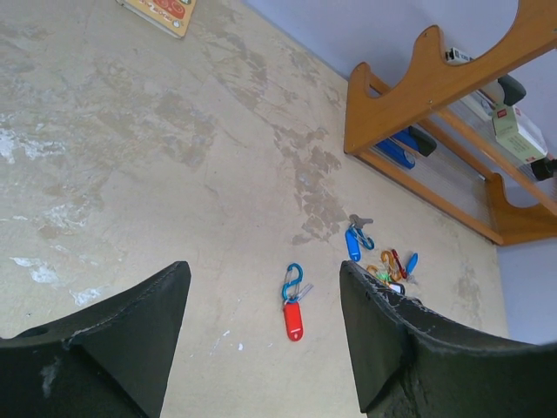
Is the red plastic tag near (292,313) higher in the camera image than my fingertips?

no

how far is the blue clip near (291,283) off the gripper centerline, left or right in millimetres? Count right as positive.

+19

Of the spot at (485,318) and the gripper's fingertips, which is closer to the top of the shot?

the gripper's fingertips

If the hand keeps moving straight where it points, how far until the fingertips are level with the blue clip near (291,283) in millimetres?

132

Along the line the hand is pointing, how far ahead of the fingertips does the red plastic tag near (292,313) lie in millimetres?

98

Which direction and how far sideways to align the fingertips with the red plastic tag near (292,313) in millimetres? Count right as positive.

+21

